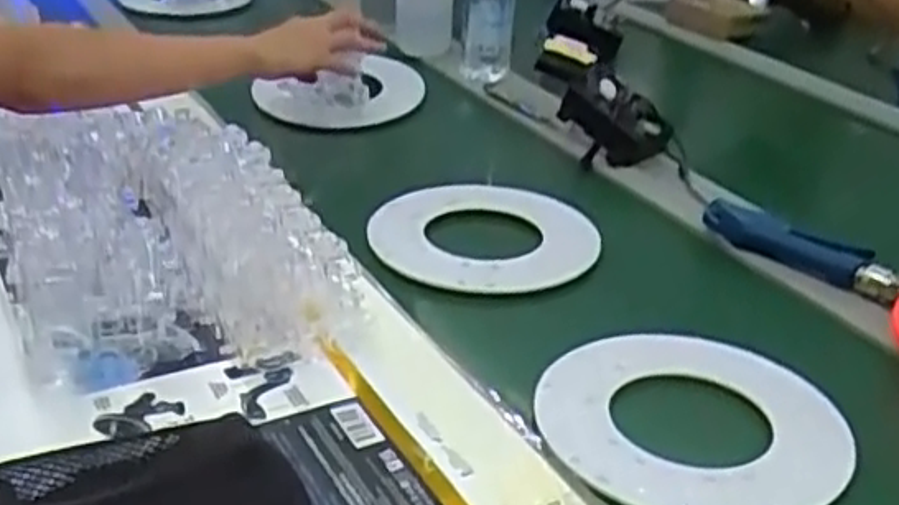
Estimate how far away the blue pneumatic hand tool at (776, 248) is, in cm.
82.4
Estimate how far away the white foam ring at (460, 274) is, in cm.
85.9
